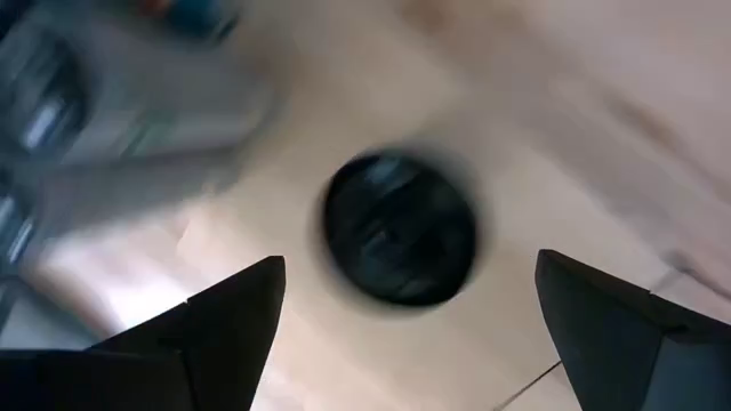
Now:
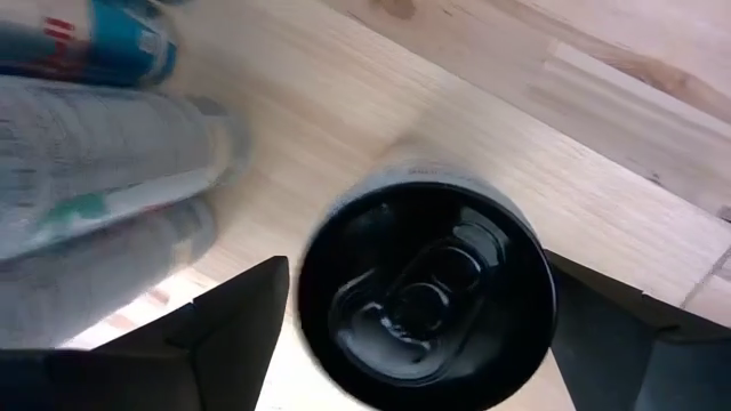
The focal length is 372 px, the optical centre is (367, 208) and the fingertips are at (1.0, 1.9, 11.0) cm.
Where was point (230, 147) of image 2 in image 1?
[263, 112]
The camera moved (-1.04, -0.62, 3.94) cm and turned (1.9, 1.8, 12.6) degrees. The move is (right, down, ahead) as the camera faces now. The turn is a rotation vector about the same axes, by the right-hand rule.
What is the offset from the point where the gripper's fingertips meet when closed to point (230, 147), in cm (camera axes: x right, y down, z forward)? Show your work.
In image 1: (263, 112)
Lens distortion: small
With the camera's turn undone = (263, 112) rotated by (-1.9, -1.8, -12.6) degrees = (234, 150)
Parallax in x = 234 − 230 = 4 px, too small to triangulate
Depth ≈ 21.3 cm
Right of the camera = (x − centre x) × depth / focal length = (230 − 367) × 21.3 / 372 = -7.8 cm
Down from the camera = (y − centre y) × depth / focal length = (147 − 208) × 21.3 / 372 = -3.5 cm
From the fingertips = (right, down, depth) − fingertips = (-7.8, -3.5, 21.3) − (1.0, 1.9, 11.0) = (-8.8, -5.4, 10.3) cm
Between the fingers? no
